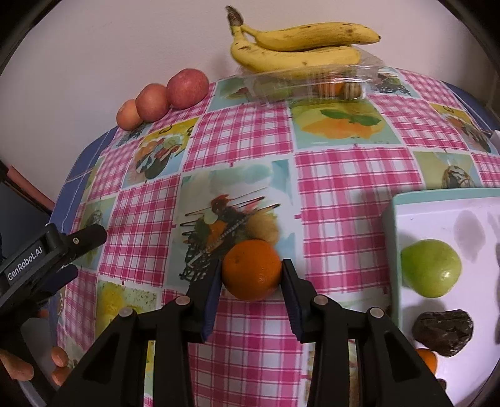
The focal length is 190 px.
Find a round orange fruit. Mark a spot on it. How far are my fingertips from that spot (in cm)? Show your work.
Where the fingertips would meet: at (250, 267), depth: about 12.9 cm
Round orange fruit: at (252, 265), depth: about 10.6 cm
Ahead = object depth - fingertip depth = 10.6 - 12.9 = -2.3 cm
Right of the fingertips: about 0.1 cm
Down from the fingertips: about -0.8 cm
Distance = sqrt(ahead^2 + right^2 + down^2) = sqrt((-2.3)^2 + 0.1^2 + (-0.8)^2) = 2.4 cm
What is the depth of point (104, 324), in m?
0.15
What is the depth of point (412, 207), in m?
0.11
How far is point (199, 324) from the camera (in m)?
0.07
